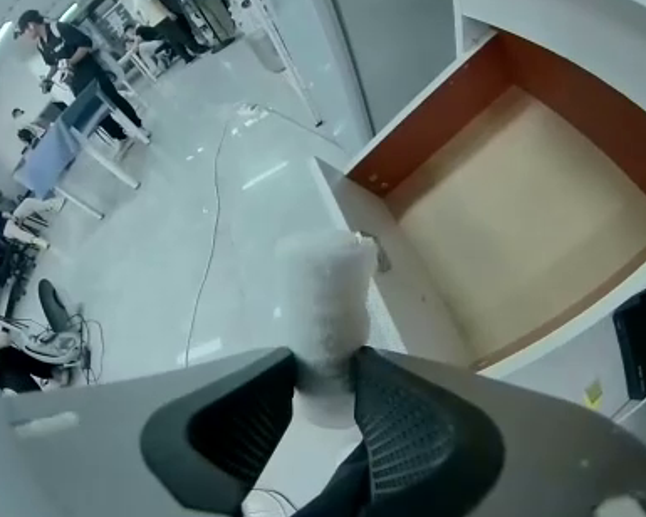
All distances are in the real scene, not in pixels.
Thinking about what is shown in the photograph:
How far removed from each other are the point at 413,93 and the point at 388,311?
75.1 cm

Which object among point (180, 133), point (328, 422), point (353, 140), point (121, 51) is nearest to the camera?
point (328, 422)

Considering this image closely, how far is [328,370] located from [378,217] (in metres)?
0.259

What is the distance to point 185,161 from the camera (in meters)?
1.587

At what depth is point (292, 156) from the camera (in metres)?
1.178

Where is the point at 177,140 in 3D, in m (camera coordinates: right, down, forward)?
(-1.237, -0.966, 1.824)

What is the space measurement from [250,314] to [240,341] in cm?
10.3

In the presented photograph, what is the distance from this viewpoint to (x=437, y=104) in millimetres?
275

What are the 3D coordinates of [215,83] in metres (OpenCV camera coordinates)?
(-1.116, -1.765, 2.123)

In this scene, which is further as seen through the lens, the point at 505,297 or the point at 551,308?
the point at 505,297

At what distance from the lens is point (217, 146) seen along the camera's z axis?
58.90 inches

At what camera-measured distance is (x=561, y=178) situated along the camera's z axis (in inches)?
9.22

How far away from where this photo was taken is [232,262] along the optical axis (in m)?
1.050

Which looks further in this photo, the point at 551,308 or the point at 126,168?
the point at 126,168

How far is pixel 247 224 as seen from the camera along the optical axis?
1.106 meters

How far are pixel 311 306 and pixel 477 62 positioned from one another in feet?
1.142

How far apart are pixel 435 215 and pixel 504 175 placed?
110mm

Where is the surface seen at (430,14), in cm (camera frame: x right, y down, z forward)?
(28.9, -64.1, 46.4)

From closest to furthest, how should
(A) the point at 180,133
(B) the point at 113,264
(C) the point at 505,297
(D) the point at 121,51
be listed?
(C) the point at 505,297, (B) the point at 113,264, (A) the point at 180,133, (D) the point at 121,51

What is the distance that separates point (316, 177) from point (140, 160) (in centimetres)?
253.1

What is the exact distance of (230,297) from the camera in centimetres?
98.2

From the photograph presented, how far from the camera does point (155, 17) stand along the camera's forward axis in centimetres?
227.2

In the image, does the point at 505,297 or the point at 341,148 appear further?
the point at 341,148
